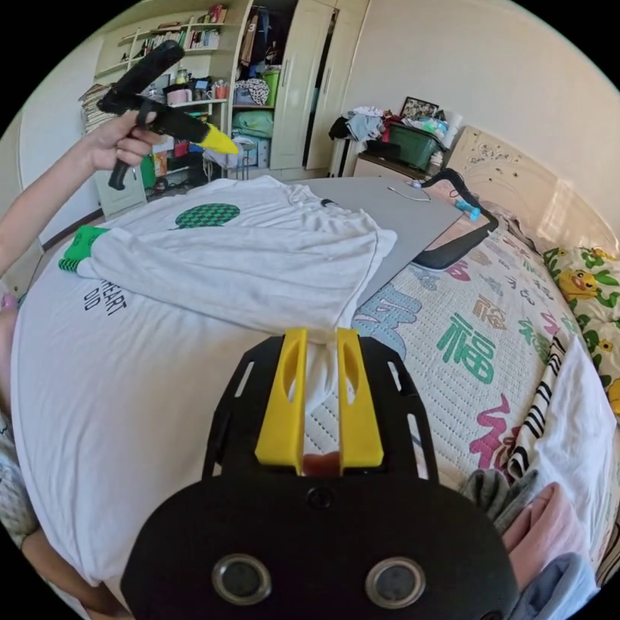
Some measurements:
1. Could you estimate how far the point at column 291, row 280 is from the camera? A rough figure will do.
10 in
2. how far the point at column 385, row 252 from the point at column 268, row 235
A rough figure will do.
8 in
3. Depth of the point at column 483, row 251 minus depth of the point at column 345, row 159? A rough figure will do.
-46 in
